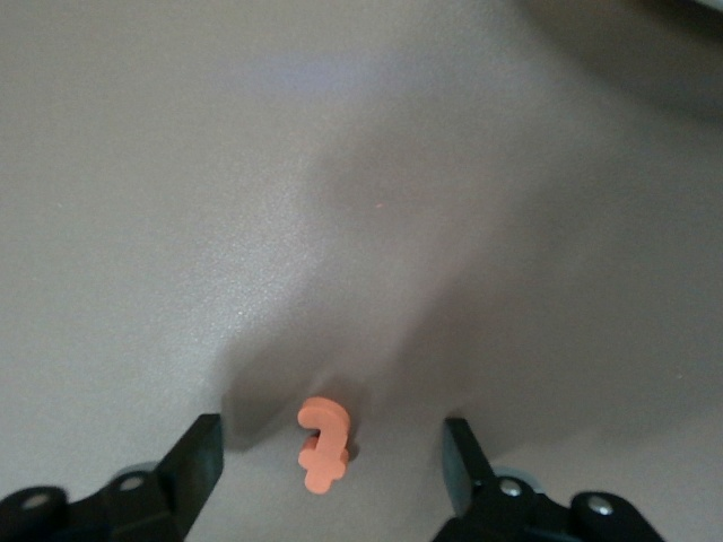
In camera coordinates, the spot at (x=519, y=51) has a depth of 12.7 centimeters.
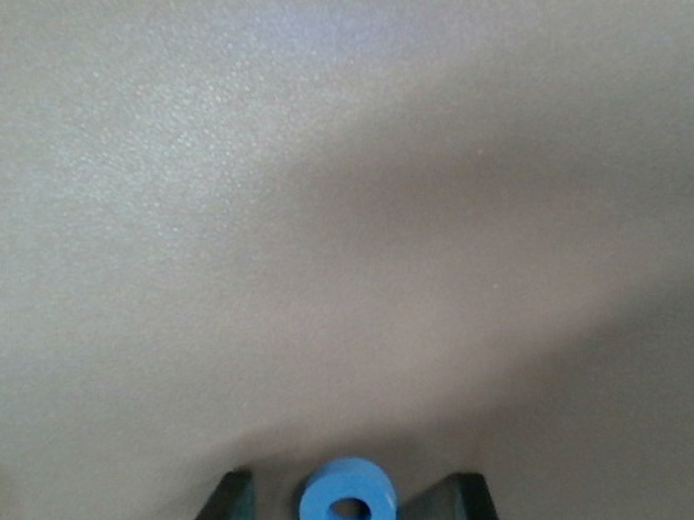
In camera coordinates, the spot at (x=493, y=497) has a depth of 14.7 centimeters.
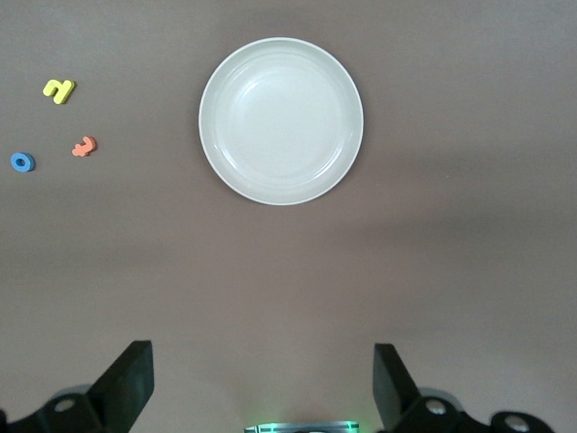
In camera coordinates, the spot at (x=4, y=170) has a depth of 49.4 centimeters.
